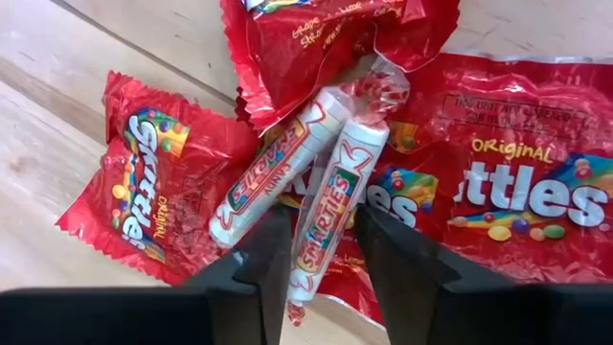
measured depth of the shiny red packet at (177, 157): 102 millimeters
the shiny red packet at (177, 157) left-right offset: 52 millimeters to the left
the shiny red packet at (177, 157) offset above or below gripper aim (wrist camera): 24 millimeters up
